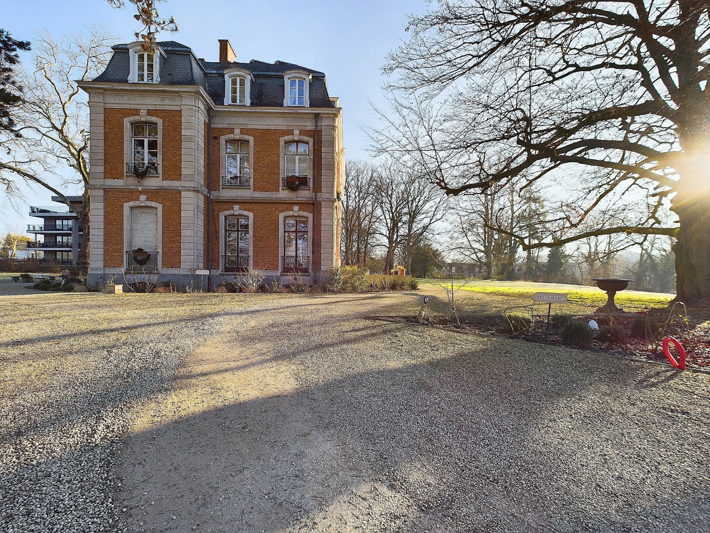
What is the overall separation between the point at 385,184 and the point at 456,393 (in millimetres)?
28300

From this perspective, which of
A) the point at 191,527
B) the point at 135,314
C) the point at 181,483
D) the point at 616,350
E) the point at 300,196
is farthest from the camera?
the point at 300,196

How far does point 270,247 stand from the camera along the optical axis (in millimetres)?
15938

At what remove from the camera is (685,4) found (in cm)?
585

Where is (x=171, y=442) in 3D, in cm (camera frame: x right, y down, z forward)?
(-142, 137, 262)

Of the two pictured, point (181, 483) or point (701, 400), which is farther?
point (701, 400)

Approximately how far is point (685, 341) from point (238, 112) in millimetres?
16963

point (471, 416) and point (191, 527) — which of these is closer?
point (191, 527)

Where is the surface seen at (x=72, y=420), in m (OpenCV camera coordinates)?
(-2.44, 1.33, 2.92)

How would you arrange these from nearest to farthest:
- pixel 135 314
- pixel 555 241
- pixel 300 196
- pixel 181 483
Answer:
pixel 181 483, pixel 135 314, pixel 555 241, pixel 300 196

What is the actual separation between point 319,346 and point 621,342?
5123 mm

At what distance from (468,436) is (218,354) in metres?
3.56

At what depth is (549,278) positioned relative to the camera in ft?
105

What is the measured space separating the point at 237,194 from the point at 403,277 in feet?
30.7

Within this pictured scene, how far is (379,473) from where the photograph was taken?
234 centimetres

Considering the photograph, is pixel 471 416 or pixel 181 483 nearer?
pixel 181 483

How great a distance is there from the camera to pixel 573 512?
2.04m

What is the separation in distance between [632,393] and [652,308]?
692 cm

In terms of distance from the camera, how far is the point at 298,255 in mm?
16391

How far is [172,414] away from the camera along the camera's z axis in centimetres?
306

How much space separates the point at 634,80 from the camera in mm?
6910

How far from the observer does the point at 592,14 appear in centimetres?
638

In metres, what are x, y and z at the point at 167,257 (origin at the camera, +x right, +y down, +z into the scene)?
(-7.84, -0.36, 14.16)
